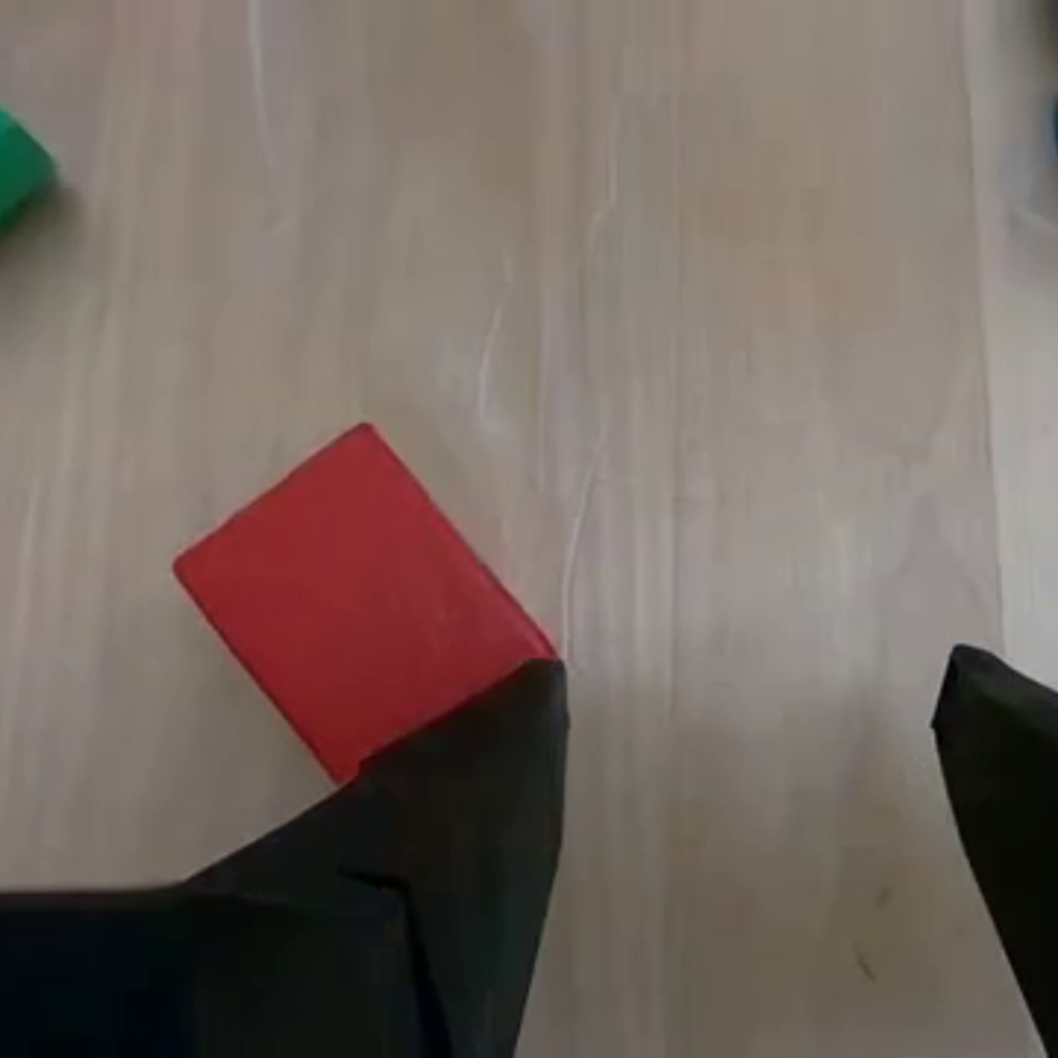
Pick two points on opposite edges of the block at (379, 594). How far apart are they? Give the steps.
True span ≈ 2.9 cm
Edge pixels: (262, 687), (459, 533)
Span in pixels = √((459 - 262)² + (687 - 533)²) = 250 px
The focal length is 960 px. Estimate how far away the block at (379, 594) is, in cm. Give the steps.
Depth = focal length × true span / span in pixels = 960 × 2.9 / 250 = 11.1 cm
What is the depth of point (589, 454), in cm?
14.1
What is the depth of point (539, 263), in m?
0.148
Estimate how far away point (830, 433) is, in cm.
14.3
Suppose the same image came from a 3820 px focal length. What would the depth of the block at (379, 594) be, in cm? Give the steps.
Depth = focal length × true span / span in pixels = 3820 × 2.9 / 250 = 44.3 cm
